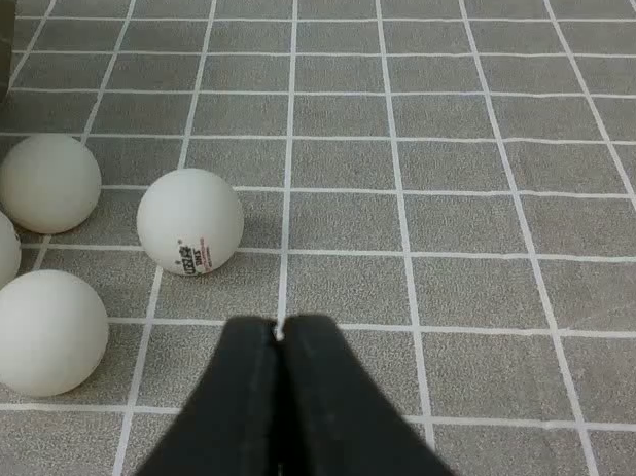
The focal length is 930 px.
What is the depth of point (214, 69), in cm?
48.5
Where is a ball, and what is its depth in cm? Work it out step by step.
Pixel: (43, 324)
Edges: (44, 270), (44, 396)
Span in the image = 396 - 270 = 126 px
Physical span ≈ 4.0 cm
Depth = focal length * physical span / span in the image = 930 * 4.0 / 126 = 29.5 cm
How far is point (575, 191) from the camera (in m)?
0.393
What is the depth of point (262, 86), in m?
0.468
